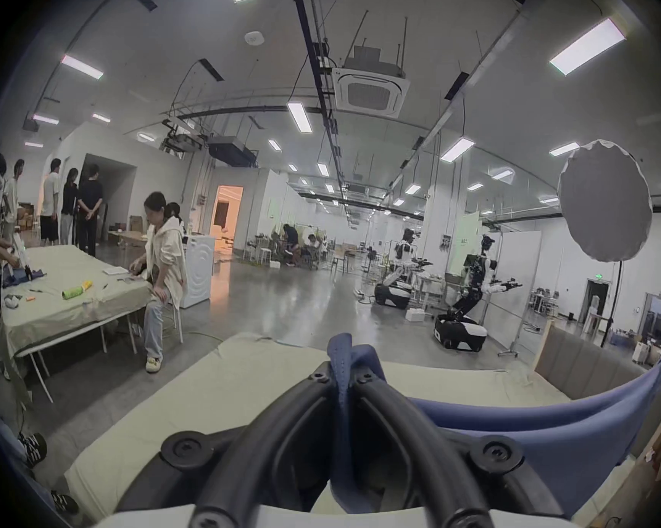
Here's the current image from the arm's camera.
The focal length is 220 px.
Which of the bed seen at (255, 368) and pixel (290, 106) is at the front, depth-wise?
The bed seen at (255, 368).

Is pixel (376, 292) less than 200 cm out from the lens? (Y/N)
N.

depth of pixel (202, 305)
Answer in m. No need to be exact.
2.42 m.

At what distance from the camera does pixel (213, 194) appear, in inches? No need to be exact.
277 in.

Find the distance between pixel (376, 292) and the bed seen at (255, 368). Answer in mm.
3587 mm.

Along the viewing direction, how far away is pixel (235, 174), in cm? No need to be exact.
695 cm.

